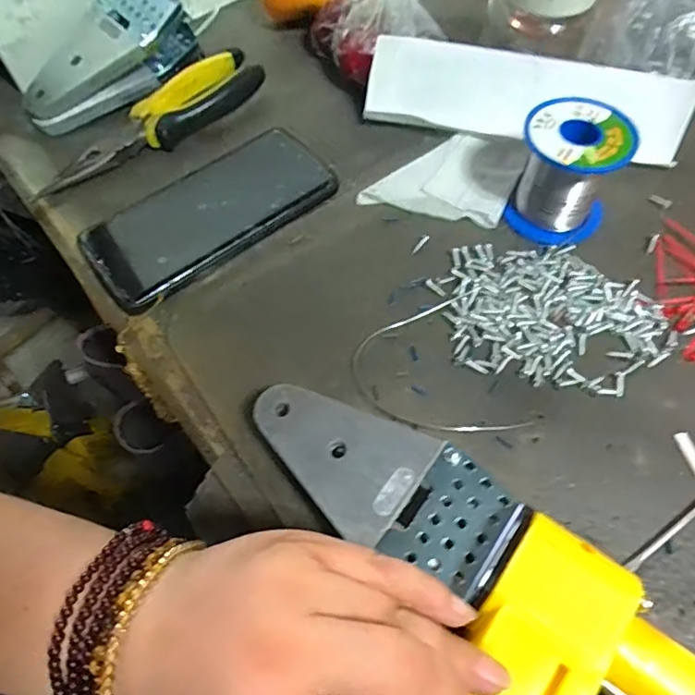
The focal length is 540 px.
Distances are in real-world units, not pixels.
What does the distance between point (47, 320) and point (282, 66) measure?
2.753ft

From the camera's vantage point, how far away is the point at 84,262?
1.154 feet

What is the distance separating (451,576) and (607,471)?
110 mm

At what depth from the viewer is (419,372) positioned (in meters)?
0.313

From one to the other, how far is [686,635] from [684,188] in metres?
0.287

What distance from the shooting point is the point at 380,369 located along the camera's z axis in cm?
31.6

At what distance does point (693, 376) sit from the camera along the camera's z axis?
0.314m

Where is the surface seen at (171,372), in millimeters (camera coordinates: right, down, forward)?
(-104, 15, 321)

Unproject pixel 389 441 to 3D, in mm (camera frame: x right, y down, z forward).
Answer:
(21, 46, 269)

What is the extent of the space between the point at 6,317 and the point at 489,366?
3.452ft

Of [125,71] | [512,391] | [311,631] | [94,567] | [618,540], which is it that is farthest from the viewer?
[125,71]

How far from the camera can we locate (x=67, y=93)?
395 millimetres

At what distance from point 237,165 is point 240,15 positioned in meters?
0.207

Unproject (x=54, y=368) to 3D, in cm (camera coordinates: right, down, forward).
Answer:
(-61.3, 4.4, 113.9)

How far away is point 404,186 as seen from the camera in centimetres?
38.1

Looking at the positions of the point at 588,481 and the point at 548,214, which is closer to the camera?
the point at 588,481

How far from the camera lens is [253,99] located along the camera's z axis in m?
0.429

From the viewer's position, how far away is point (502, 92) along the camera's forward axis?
39.2 cm

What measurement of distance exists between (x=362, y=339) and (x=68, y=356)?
3.317 ft

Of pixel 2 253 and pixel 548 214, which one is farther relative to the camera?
pixel 2 253

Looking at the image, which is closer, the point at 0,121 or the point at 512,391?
the point at 512,391

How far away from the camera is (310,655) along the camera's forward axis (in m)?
0.158

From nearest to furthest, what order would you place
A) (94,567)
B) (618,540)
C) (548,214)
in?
(94,567), (618,540), (548,214)
